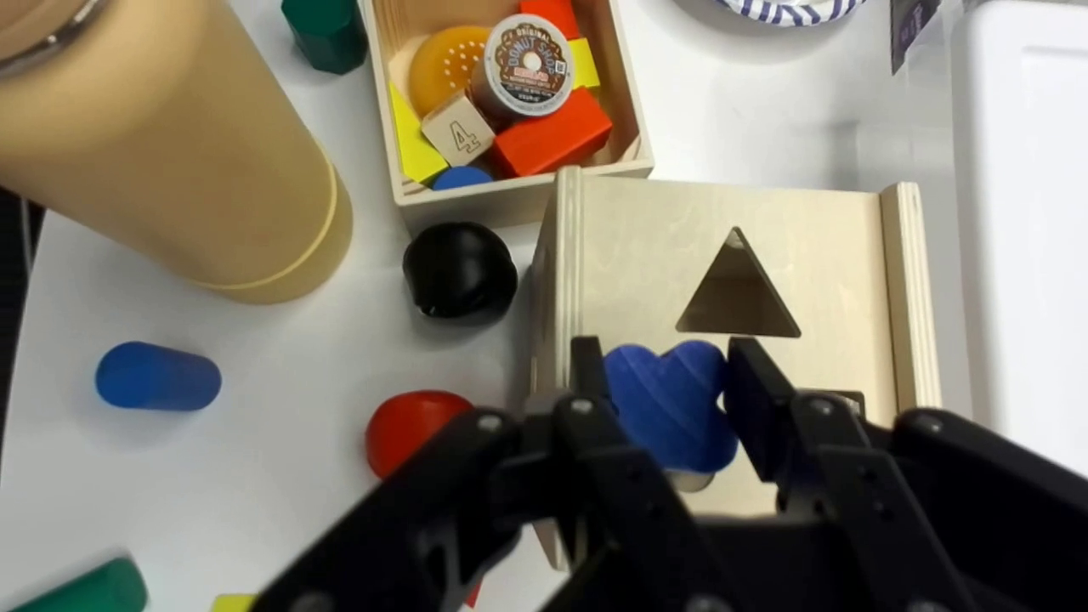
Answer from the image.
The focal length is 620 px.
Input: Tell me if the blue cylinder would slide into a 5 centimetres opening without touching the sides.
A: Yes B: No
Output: A
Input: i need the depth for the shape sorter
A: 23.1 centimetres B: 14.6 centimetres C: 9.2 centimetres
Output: A
